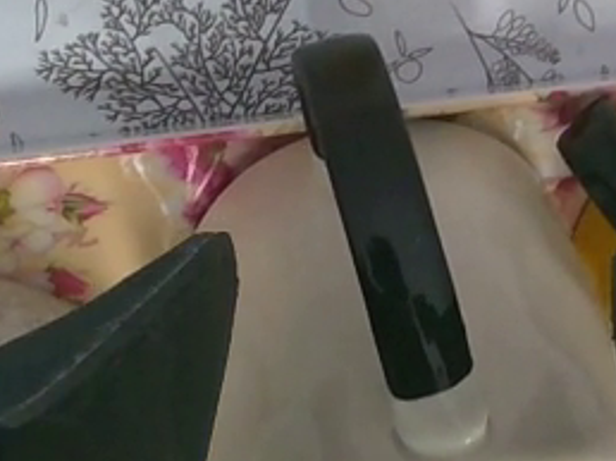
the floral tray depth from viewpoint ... 199 mm
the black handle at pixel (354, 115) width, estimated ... 13 mm
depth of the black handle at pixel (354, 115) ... 146 mm
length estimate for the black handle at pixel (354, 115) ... 59 mm
